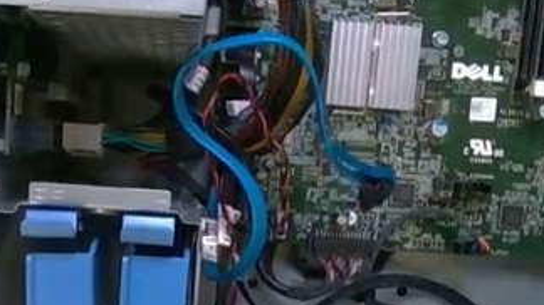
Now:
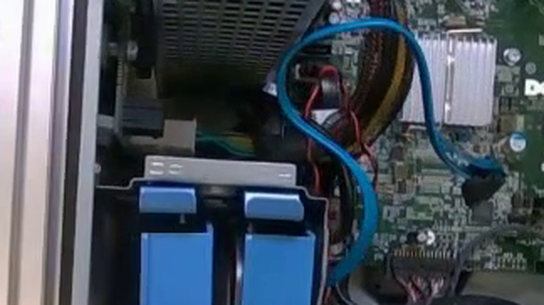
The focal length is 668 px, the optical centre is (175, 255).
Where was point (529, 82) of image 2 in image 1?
[456, 66]
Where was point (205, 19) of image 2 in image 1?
[99, 34]
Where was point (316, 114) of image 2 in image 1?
[231, 108]
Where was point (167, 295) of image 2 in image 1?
out of view
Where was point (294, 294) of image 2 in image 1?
out of view
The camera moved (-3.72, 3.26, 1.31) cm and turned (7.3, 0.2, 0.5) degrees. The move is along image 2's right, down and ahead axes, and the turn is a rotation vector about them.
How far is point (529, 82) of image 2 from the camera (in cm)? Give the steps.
Match in image 1: (456, 66)
Lens distortion: small
Corrected for the turn = (456, 66) rotated by (-7.3, -0.2, -0.5) degrees = (444, 153)
Shift in x = 444 − 529 = -85 px
Pixels from centre = 444 − 175 = 269 px
Depth = (focal length × move right − pixels from centre × move ahead) ÷ shift = (668 × (-3.72) − 269 × 1.31) ÷ (-85) = (-2484.96 − 352.39) ÷ (-85) = -2837.35 ÷ (-85) = 33.4 cm
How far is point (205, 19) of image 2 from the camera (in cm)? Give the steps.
Match in image 1: (99, 34)
Lens distortion: small
Corrected for the turn = (99, 34) rotated by (-7.3, -0.2, -0.5) degrees = (98, 126)
Shift in x = 98 − 205 = -107 px
Pixels from centre = 98 − 175 = -77 px
Depth = (focal length × move right − pixels from centre × move ahead) ÷ shift = (668 × (-3.72) − (-77) × 1.31) ÷ (-107) = (-2484.96 − (-100.87)) ÷ (-107) = -2384.09 ÷ (-107) = 22.3 cm
